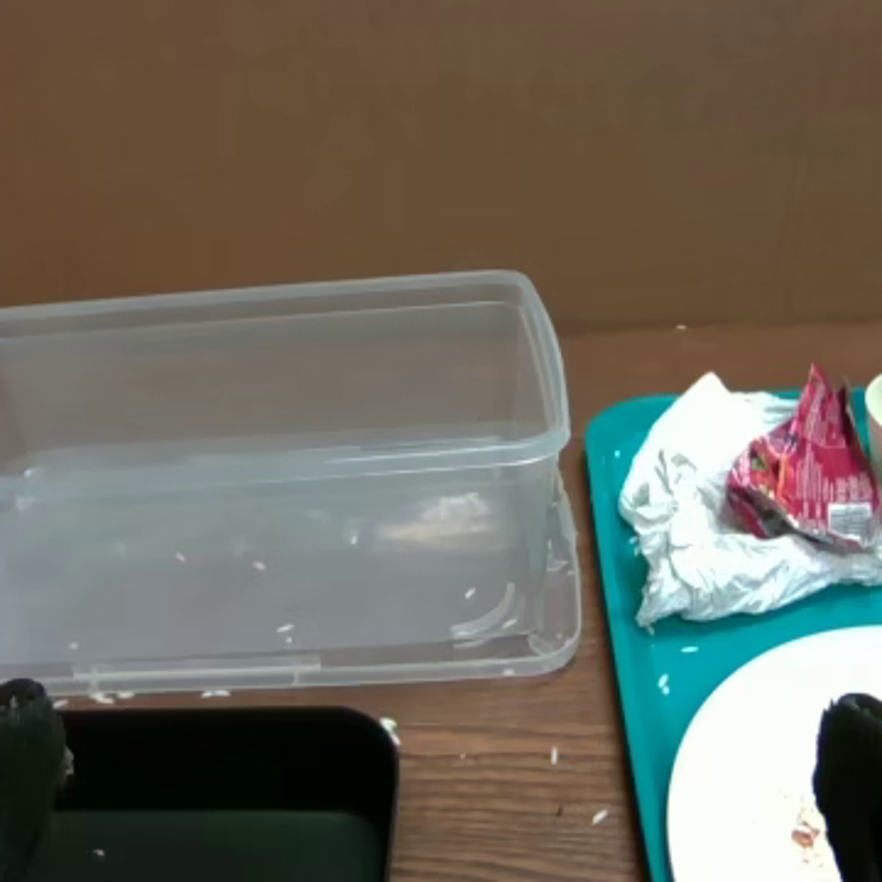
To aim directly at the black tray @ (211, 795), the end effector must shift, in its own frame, down.
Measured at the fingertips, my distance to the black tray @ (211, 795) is 8 in.
